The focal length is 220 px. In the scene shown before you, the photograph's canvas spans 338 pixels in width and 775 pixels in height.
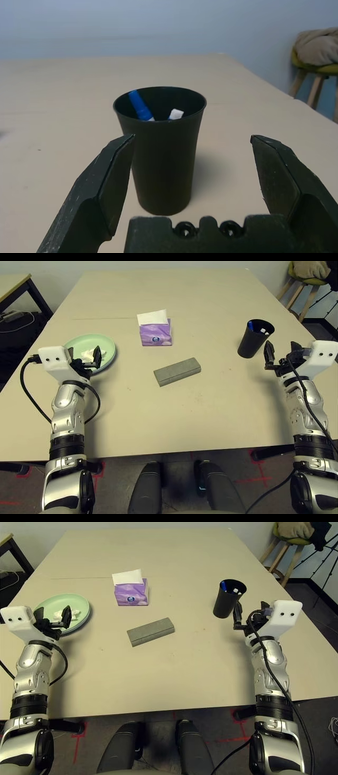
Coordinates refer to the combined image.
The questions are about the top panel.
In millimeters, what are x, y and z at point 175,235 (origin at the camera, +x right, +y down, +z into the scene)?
(2, 30, 60)

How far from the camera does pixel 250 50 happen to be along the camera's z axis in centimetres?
138.9

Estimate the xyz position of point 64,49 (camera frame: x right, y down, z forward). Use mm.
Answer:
(-626, -468, 1310)

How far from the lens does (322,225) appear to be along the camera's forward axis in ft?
0.234

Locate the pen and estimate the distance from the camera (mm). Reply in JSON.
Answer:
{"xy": [140, 107], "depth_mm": 218}

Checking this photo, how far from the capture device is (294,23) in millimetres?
1324

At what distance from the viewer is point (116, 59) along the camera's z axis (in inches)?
37.07

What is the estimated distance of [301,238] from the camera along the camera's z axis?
7.9 cm

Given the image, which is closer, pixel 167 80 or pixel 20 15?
pixel 167 80

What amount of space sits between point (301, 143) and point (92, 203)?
1.144ft

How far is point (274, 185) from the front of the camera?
96mm

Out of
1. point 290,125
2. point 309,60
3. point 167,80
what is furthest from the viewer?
point 309,60

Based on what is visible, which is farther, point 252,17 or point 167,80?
point 252,17

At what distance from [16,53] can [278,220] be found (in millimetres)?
1629

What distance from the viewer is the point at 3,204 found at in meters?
0.240

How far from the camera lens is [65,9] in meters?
1.206

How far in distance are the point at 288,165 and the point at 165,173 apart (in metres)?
0.120

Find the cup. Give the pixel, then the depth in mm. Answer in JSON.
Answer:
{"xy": [160, 151], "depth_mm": 178}

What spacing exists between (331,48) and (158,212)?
1.325 m
